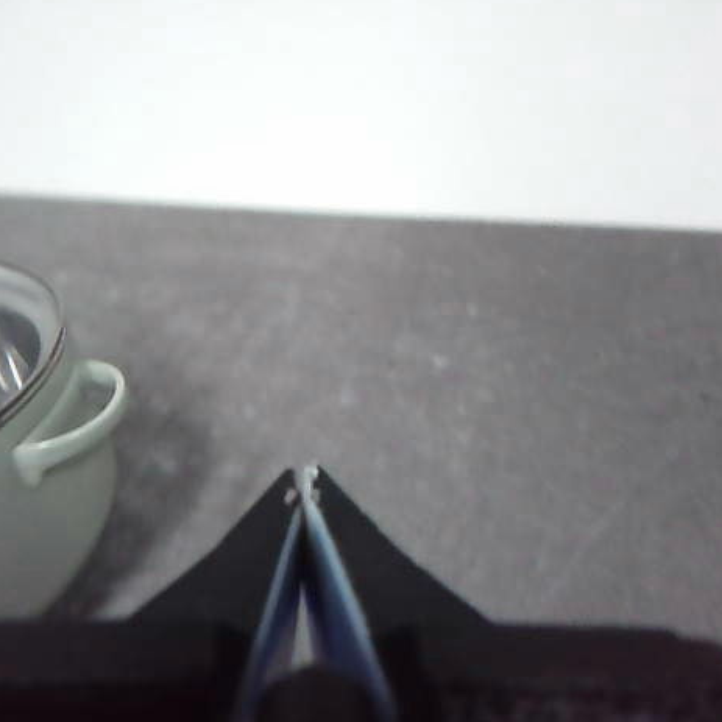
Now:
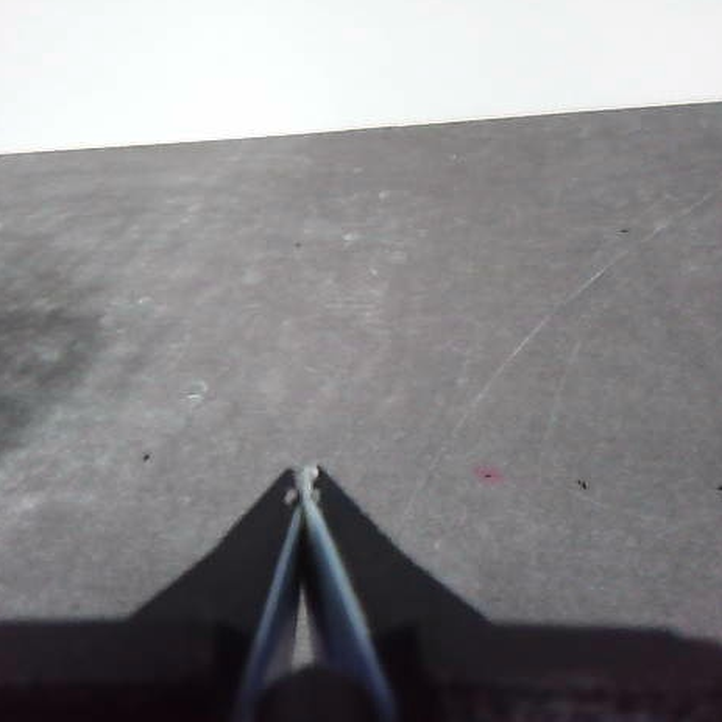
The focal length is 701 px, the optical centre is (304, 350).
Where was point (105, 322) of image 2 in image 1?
[215, 433]
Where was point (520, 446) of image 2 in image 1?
hidden
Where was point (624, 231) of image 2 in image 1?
[703, 399]
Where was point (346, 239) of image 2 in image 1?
[436, 363]
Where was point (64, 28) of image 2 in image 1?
[183, 97]
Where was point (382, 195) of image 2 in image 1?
[471, 311]
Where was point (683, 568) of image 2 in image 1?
out of view
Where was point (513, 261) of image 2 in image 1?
[594, 419]
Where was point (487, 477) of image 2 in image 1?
hidden
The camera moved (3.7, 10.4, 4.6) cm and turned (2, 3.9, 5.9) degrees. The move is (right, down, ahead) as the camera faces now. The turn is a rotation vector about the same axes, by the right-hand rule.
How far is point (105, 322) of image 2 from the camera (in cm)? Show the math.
Match in image 1: (215, 433)
Lens distortion: small
With the camera's turn undone = (215, 433) rotated by (-2, -3.9, -5.9) degrees = (176, 470)
Disparity in y = 470 - 322 = 148 px
Pixels from centre = 470 - 350 = 120 px
Depth = (focal length * move down - pixels from centre * move ahead) / disparity = (701 * 10.4 - 120 * 4.6) / 148 = (7290.4 - 552) / 148 = 6738.4 / 148 = 45.5 cm
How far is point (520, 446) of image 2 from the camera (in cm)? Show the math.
Match in image 1: hidden, so can't triangulate
Estimated depth ~ 31.0 cm
